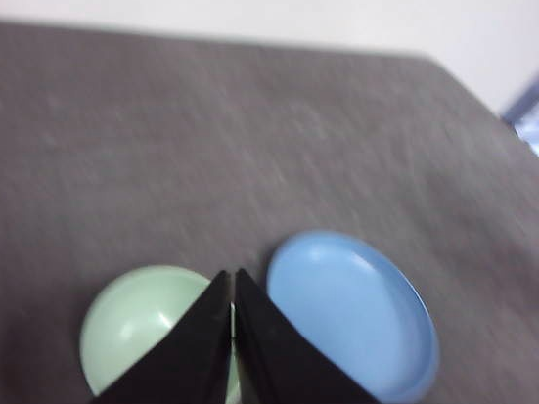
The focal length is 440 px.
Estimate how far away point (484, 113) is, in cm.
102.0
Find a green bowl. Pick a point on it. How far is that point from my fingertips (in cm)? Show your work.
Where the fingertips would meet: pixel (236, 283), depth ≈ 12.3 cm
Green bowl: pixel (140, 328), depth ≈ 40.5 cm
Ahead = object depth - fingertip depth = 40.5 - 12.3 = 28.2 cm
Right of the fingertips ≈ -8.5 cm
Down from the fingertips ≈ 10.8 cm
Total distance = √(ahead² + right² + down²) = √(28.2² + (-8.5)² + 10.8²) = 31.4 cm
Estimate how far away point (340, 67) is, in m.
0.947
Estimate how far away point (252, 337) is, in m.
0.086
